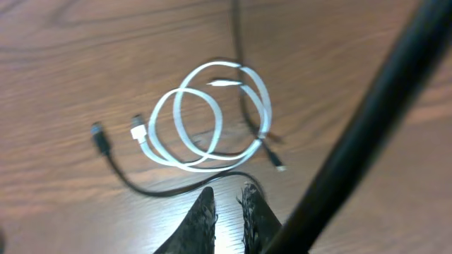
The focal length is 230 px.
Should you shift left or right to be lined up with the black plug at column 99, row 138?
Left.
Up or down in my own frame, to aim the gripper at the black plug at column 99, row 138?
Down.
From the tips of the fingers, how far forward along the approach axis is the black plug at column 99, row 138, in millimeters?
197mm.
